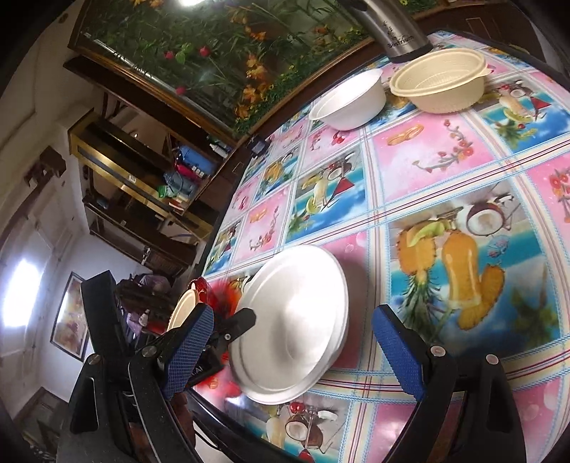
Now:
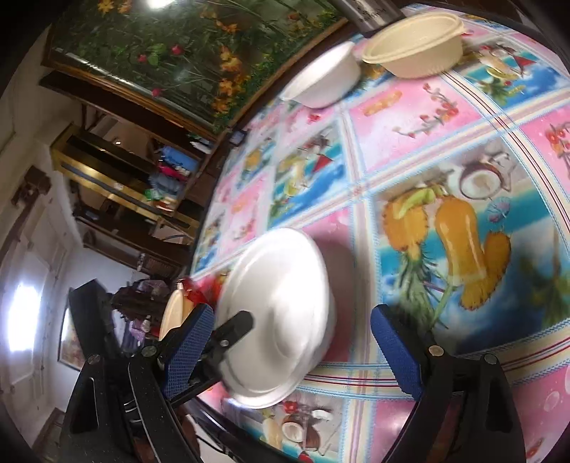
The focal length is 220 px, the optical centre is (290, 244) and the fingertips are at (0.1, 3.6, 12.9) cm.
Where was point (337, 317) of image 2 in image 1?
[348, 329]
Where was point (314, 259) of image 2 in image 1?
[337, 276]
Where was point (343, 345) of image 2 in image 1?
[352, 354]
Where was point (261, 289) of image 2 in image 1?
[279, 298]
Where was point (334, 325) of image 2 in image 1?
[346, 335]
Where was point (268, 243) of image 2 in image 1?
[290, 257]
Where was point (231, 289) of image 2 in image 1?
[252, 295]
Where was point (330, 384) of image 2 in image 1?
[337, 388]
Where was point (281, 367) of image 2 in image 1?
[293, 371]
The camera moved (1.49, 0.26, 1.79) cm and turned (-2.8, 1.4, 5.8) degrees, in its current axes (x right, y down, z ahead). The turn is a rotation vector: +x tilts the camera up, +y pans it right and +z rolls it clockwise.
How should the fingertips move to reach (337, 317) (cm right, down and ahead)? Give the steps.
Same point in image 1: (348, 329)
Lens distortion: too large to triangulate
Estimated depth ≈ 14.6 cm
Right of the camera ≈ 3.2 cm
Down from the camera ≈ 5.1 cm
From the fingertips = (right, down, depth) - fingertips = (3.2, 5.1, 14.6) - (0.1, 3.6, 12.9) = (3.1, 1.5, 1.7) cm
Between the fingers? no
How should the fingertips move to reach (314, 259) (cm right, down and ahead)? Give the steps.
Same point in image 1: (337, 276)
Lens distortion: small
Corrected for the turn = (337, 276) rotated by (2.8, -1.4, -5.8) degrees = (334, 260)
Disparity in x = 334 - 314 = 20 px
Pixels from centre = 334 - 290 = 44 px
Depth = (focal length · move right - pixels from centre · move ahead) / disparity = (220 · 1.49 - 44 · 1.79) / 20 = (327.8 - 78.76) / 20 = 249.04 / 20 = 12.5 cm
Right of the camera = (x - centre x) · depth / focal length = (314 - 290) · 12.5 / 220 = 1.4 cm
Down from the camera = (y - centre y) · depth / focal length = (259 - 244) · 12.5 / 220 = 0.9 cm
From the fingertips = (right, down, depth) - fingertips = (1.4, 0.9, 12.5) - (0.1, 3.6, 12.9) = (1.3, -2.7, -0.4) cm
Between the fingers? no
